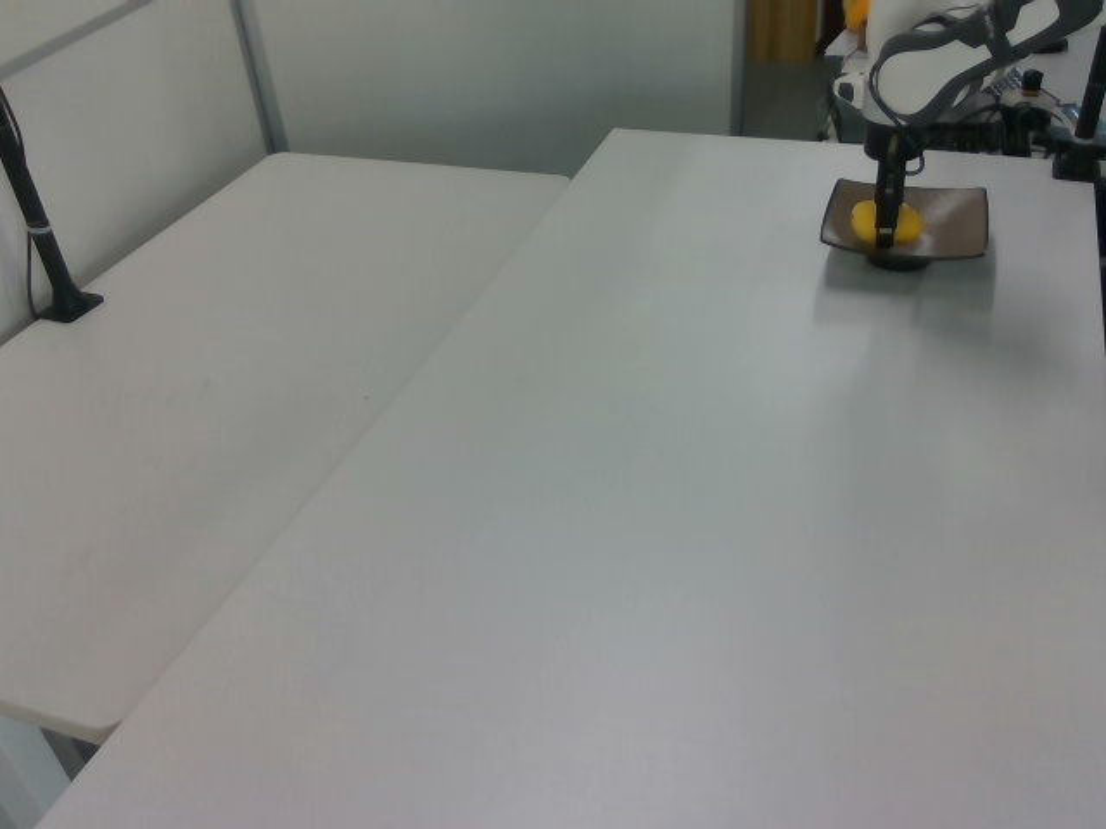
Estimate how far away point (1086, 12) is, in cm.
99.5
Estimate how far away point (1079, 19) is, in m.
1.001
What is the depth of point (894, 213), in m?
1.346
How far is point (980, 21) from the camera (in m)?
1.060
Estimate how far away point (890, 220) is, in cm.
136.3
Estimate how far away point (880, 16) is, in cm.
122.1
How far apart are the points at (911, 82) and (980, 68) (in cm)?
7.3
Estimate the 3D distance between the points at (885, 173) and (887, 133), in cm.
5.4
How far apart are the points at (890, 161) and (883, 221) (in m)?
0.078
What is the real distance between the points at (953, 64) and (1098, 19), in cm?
14.0
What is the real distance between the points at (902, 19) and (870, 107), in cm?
11.9
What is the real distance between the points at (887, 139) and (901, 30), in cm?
14.1
